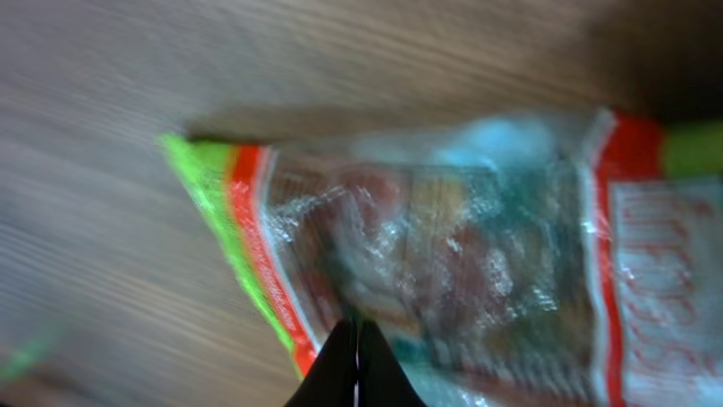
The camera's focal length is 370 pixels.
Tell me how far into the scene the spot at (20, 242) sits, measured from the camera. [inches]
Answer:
roughly 6 in
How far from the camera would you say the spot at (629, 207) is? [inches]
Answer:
roughly 3 in
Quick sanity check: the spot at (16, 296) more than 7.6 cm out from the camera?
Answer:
yes
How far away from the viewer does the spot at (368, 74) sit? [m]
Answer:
roughly 0.08 m
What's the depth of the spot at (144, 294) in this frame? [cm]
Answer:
roughly 14 cm
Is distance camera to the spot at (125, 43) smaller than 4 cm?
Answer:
no
